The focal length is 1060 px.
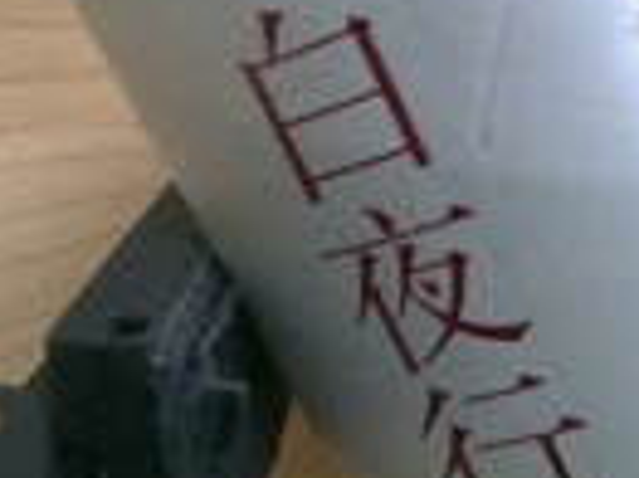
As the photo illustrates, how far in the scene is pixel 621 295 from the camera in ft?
0.240

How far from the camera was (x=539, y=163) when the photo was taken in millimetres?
72

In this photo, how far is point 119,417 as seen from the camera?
0.074 metres

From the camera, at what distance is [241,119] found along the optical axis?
0.256 feet

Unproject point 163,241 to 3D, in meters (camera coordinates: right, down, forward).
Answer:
(-0.012, 0.000, 0.087)

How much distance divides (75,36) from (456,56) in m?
0.165

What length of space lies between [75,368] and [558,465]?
0.035 metres

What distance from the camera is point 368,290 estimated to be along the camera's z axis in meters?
0.080

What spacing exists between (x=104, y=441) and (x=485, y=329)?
1.07 inches

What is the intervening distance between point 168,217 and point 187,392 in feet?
0.064

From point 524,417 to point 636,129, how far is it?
0.077ft

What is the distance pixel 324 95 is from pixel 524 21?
0.015m

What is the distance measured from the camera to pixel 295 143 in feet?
0.253

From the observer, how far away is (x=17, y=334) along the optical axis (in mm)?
177

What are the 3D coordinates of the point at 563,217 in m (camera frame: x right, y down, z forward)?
(0.017, -0.002, 0.072)

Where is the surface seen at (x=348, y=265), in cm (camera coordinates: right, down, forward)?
(0.2, 0.2, 8.0)

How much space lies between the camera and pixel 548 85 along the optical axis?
0.070 meters

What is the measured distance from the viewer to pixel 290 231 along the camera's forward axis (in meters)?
0.081
